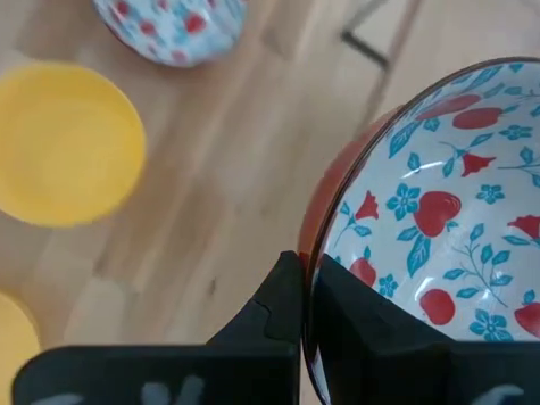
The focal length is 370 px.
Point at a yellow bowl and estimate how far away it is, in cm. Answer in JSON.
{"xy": [54, 138], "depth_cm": 30.3}
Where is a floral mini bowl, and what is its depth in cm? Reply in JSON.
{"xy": [467, 211], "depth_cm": 15.2}
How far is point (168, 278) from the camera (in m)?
0.331
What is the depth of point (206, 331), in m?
0.340
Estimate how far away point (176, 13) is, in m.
0.332
